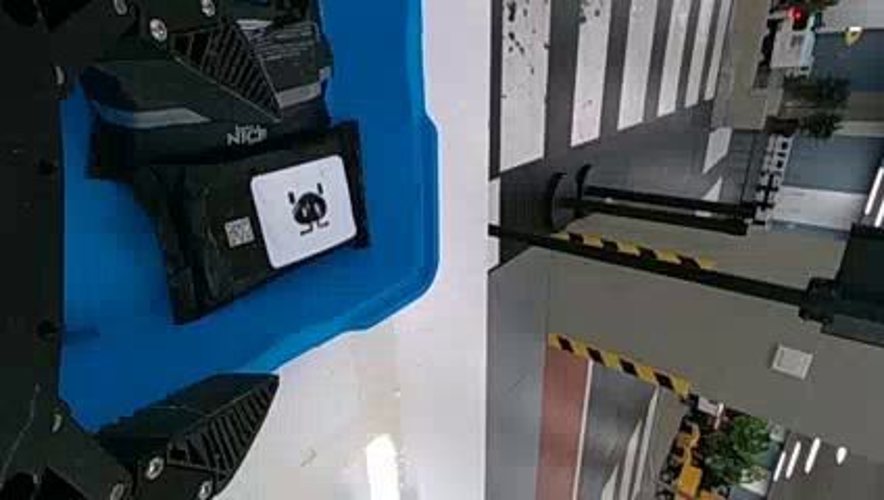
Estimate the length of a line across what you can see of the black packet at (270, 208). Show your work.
Actual size: about 13.1 cm
Edges: (161, 246), (361, 178)
Size in the image = sqrt((361 - 161)^2 + (246 - 178)^2) = 211 px
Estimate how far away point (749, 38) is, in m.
5.614
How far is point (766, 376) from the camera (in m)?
2.047
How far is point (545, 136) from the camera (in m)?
2.220
